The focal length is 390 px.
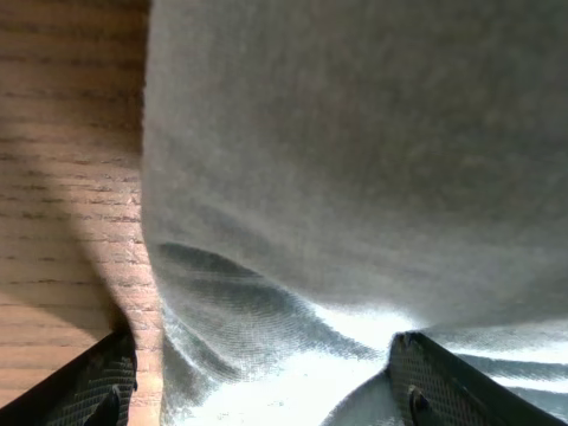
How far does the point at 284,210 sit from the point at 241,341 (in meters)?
0.04

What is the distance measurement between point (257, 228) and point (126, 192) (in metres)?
0.03

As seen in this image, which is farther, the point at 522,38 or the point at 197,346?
the point at 197,346

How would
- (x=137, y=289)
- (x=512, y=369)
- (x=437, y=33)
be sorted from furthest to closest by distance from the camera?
1. (x=512, y=369)
2. (x=137, y=289)
3. (x=437, y=33)

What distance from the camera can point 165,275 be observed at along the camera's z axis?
0.08m

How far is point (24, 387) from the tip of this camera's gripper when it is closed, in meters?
0.07

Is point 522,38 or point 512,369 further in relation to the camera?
point 512,369

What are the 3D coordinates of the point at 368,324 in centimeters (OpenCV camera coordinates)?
(1.9, 2.6, 8.9)

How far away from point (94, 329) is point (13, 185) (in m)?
0.04

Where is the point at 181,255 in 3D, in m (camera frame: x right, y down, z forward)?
(-0.021, 0.008, 0.076)

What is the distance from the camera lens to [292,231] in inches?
2.80

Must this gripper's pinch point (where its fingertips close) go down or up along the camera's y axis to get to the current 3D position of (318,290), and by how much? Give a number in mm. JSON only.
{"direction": "up", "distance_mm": 18}

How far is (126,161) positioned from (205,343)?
1.84 inches

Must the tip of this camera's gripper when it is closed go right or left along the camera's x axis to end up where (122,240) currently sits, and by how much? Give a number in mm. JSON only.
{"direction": "left", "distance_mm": 26}

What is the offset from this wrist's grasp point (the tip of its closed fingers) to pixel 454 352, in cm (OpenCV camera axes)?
(4.9, 0.1, 0.4)

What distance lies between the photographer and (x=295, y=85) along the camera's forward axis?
5.7 cm

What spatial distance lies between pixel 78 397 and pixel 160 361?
1.44 inches

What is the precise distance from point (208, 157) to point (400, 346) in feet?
0.20

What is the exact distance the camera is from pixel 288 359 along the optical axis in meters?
0.09

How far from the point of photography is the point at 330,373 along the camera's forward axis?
3.82 inches

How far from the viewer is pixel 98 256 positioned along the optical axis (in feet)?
0.25

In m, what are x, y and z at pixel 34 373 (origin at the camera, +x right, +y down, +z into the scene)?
(-0.064, 0.041, 0.095)

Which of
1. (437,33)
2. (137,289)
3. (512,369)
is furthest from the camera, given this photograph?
(512,369)

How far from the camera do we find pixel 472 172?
6.5 cm

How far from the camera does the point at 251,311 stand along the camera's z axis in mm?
82

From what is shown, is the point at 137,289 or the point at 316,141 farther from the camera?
the point at 137,289

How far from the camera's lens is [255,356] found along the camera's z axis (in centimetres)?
8.9
